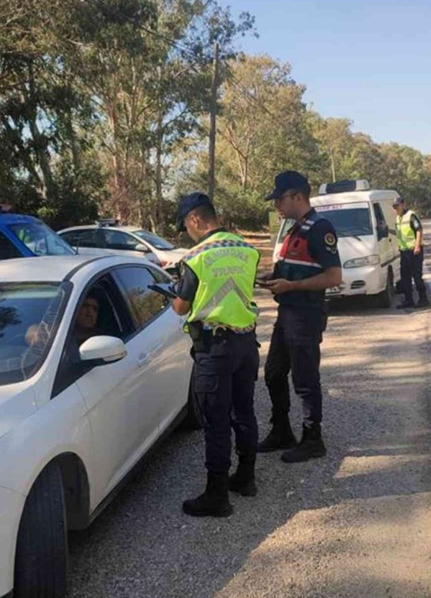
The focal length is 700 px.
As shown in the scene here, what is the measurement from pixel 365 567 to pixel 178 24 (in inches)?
1297

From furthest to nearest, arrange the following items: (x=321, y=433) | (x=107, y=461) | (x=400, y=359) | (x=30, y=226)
1. (x=30, y=226)
2. (x=400, y=359)
3. (x=321, y=433)
4. (x=107, y=461)

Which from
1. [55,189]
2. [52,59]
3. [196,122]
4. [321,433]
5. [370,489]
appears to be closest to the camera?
[370,489]

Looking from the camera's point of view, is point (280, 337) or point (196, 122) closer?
point (280, 337)

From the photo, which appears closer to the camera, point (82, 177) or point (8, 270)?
point (8, 270)

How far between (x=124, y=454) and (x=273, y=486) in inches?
42.0

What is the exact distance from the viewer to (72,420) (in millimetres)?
3343

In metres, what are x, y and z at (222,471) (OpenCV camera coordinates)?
(0.04, 0.99, 4.02)

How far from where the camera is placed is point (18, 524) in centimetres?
288

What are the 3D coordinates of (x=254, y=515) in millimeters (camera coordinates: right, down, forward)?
(225, 1257, 4045)

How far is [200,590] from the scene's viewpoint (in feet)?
10.7

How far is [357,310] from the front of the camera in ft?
39.4

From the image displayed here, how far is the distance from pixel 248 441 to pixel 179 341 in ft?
3.81

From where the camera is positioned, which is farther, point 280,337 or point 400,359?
point 400,359

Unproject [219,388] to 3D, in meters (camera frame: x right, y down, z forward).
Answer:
(0.02, 0.51, 4.02)

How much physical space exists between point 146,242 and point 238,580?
13.7 metres

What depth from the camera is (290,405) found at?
228 inches

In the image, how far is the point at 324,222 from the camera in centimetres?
472

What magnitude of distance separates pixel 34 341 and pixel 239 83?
52400mm

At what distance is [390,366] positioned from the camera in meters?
7.66

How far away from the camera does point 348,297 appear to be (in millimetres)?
13408

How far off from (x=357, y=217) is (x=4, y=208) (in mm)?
5793

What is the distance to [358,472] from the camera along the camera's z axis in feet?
15.2
